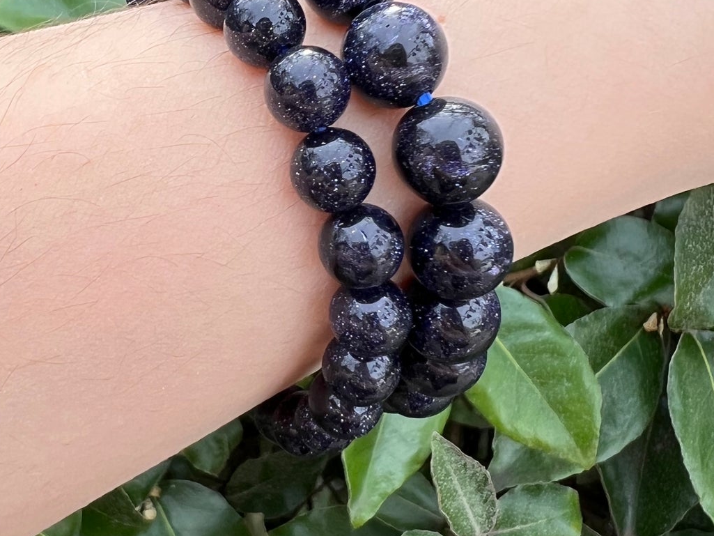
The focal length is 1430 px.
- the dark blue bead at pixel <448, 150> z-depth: 17.9 cm
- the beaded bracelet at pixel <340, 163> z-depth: 17.9 cm
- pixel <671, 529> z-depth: 25.9 cm
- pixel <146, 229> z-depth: 18.0 cm
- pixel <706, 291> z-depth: 23.1 cm
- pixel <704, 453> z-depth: 23.6 cm
